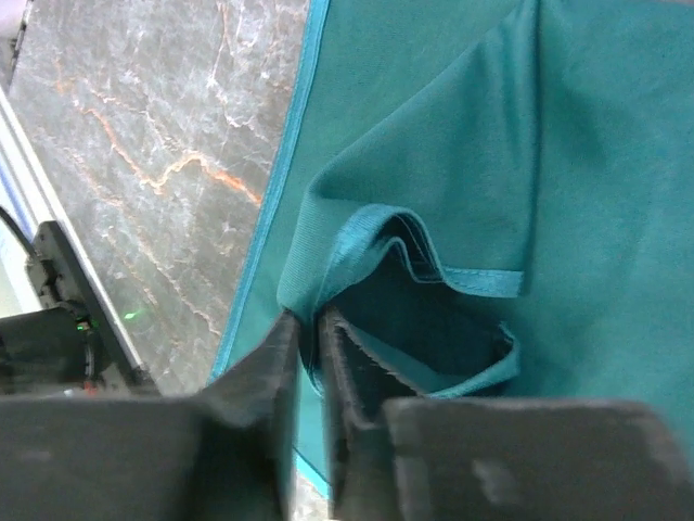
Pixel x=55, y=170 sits 358mm from the camera.
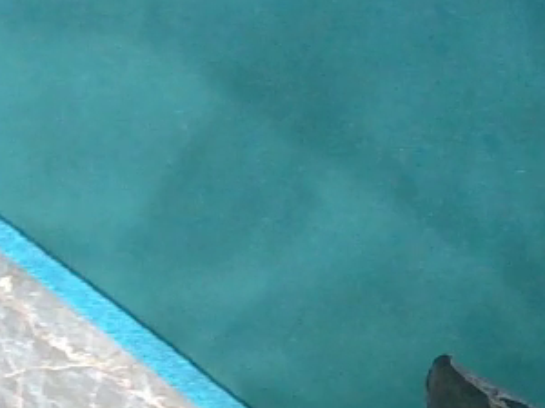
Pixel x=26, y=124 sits 219mm from the camera.
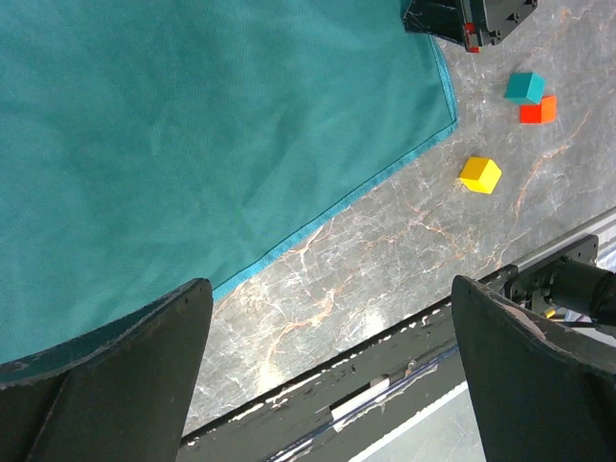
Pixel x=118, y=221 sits 265mm from the camera.
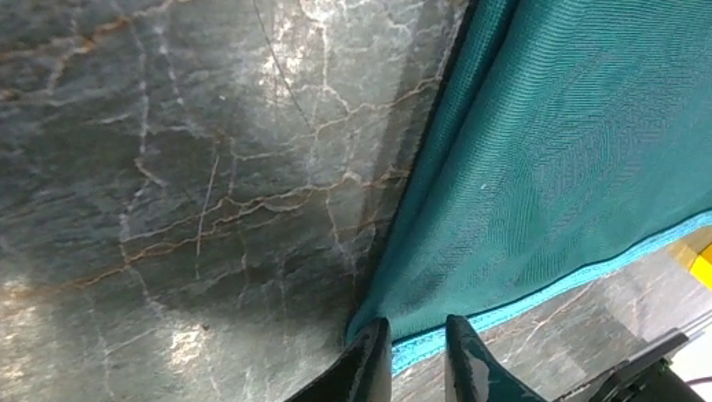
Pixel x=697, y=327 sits 663mm from the camera.
